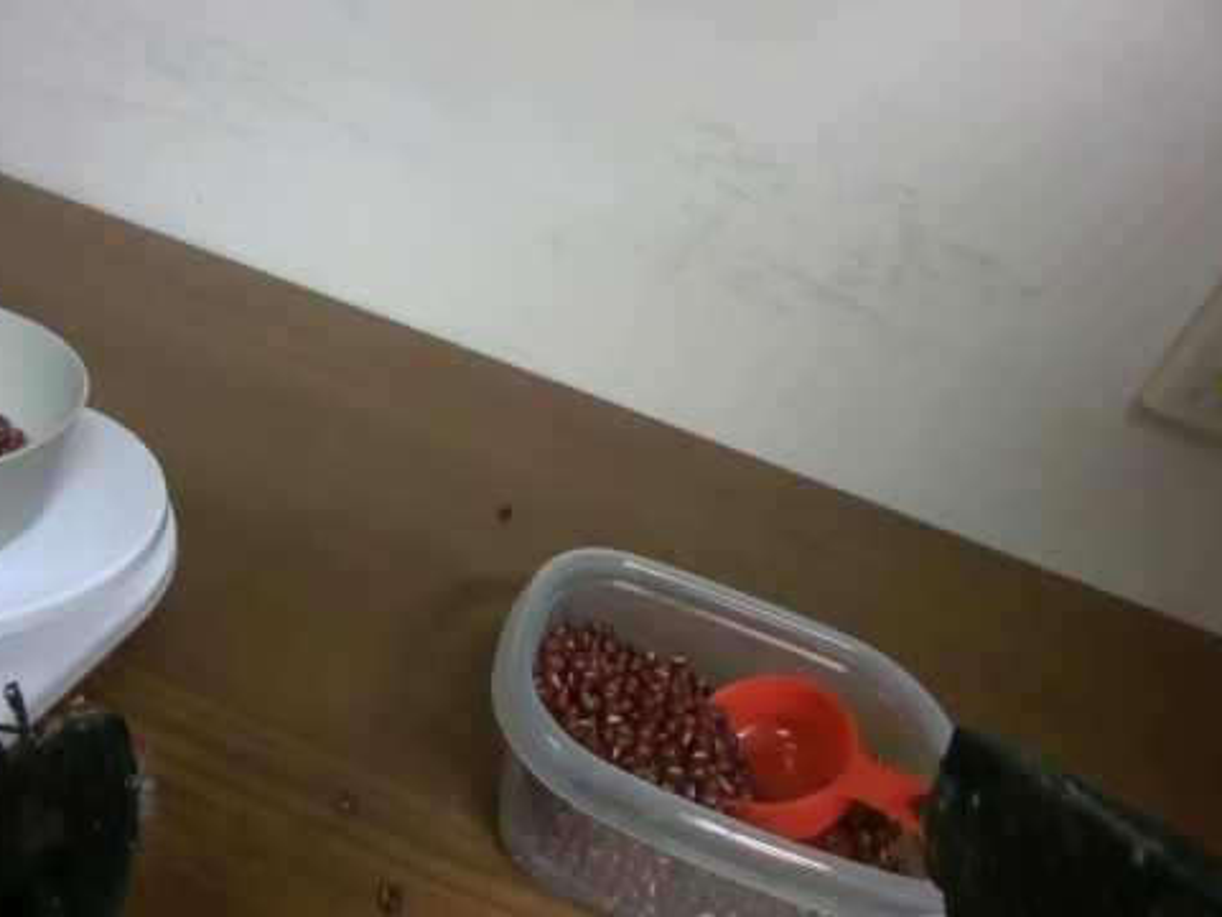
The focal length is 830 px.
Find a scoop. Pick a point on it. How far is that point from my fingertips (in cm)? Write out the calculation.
Where the fingertips would meet: at (543, 760), depth ≈ 9.5 cm
Scoop: at (815, 773), depth ≈ 28.7 cm
Forward = object depth − fingertip depth = 28.7 − 9.5 = 19.2 cm
Right of the fingertips ≈ 9.5 cm
Down from the fingertips ≈ 7.5 cm
Total distance = √(forward² + right² + down²) = √(19.2² + 9.5² + 7.5²) = 22.7 cm
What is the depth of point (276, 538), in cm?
37.9
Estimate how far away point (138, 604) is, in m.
0.293
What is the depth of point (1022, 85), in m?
0.492
